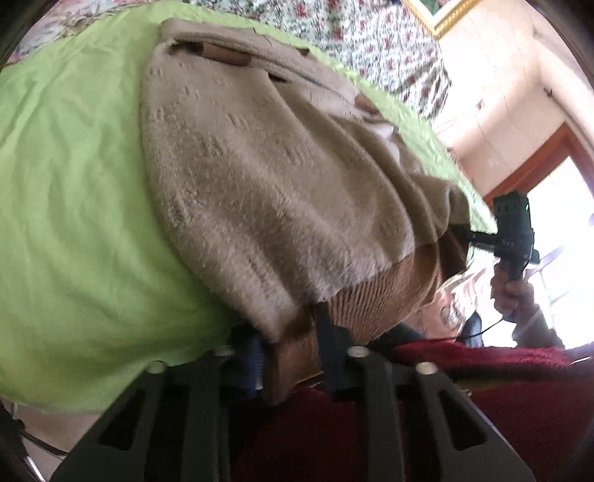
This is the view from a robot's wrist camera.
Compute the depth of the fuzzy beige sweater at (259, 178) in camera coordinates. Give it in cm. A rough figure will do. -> roughly 12 centimeters
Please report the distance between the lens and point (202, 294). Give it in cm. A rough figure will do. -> roughly 9 centimeters
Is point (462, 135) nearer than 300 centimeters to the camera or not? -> yes
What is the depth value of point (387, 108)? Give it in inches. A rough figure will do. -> roughly 22 inches
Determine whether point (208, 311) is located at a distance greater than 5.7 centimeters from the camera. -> yes
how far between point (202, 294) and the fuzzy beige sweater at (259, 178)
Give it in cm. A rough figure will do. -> roughly 7 centimeters
